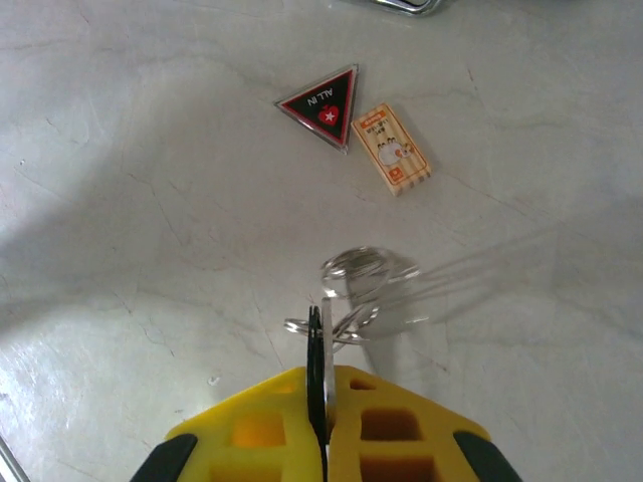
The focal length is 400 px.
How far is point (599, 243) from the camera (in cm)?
23.9
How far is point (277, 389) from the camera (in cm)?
8.0
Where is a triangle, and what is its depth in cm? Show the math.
Pixel: (319, 105)
Edges: (281, 99), (352, 109)
Apparent size = √((352 − 281)² + (109 − 99)²) = 72 px
True size ≈ 5.6 cm
Depth = focal length × true size ÷ apparent size = 400 × 5.6 ÷ 72 = 31.1 cm
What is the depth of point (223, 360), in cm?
28.4
